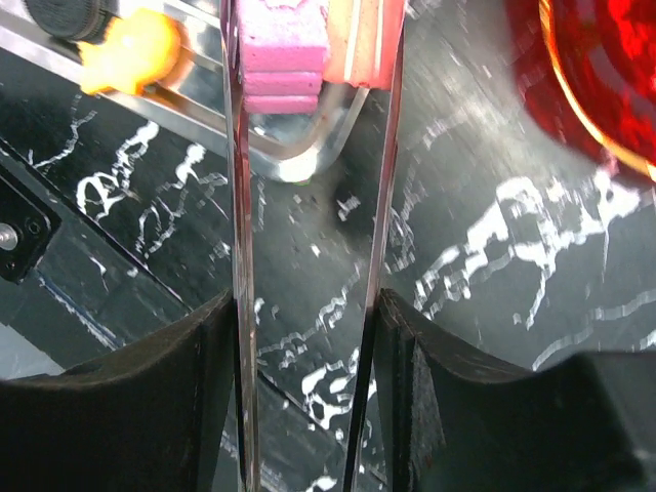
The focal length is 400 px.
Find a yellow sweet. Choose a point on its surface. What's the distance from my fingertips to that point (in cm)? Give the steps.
Where the fingertips would meet: pixel (306, 295), depth ≈ 14.9 cm
Yellow sweet: pixel (137, 55), depth ≈ 22.1 cm
Ahead = object depth - fingertip depth = 22.1 - 14.9 = 7.2 cm
Right of the fingertips ≈ -9.8 cm
Down from the fingertips ≈ -12.4 cm
Distance = √(ahead² + right² + down²) = √(7.2² + (-9.8)² + (-12.4)²) = 17.4 cm
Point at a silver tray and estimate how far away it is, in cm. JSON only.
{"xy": [292, 146], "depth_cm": 23.8}
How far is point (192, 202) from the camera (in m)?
0.26
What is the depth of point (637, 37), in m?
0.20
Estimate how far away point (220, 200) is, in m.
0.26
